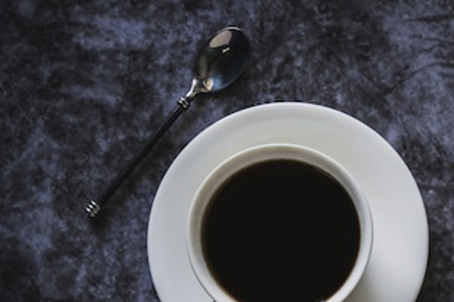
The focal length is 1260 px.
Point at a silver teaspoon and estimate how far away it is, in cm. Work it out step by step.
Location: (204, 80)
Edges: (90, 216), (243, 34)
Size in pixels = sqrt((243 - 90)^2 + (216 - 34)^2) = 238 px
Physical size ≈ 13.5 cm
Distance = focal length * physical size / size in pixels = 1260 * 13.5 / 238 = 71.5 cm
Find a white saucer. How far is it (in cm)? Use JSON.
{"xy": [368, 295], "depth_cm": 64.8}
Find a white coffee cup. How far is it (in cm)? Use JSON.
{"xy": [277, 238], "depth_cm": 64.5}
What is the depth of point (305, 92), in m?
0.721
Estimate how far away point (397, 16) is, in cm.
72.5
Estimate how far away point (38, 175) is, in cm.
71.7
